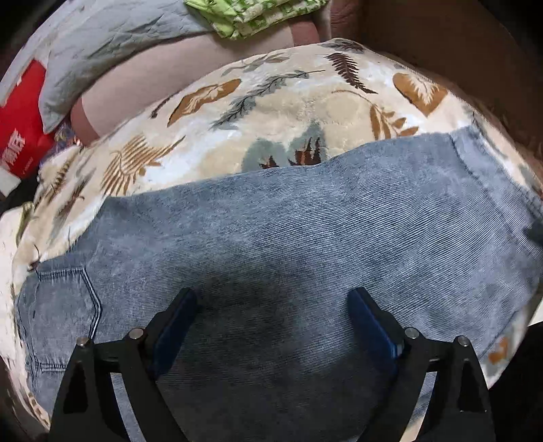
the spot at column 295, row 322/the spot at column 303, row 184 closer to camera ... the spot at column 295, row 322
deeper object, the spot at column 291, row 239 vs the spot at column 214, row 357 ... the spot at column 291, row 239
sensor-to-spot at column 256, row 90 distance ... 26.8 centimeters
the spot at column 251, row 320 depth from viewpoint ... 10.5 centimeters
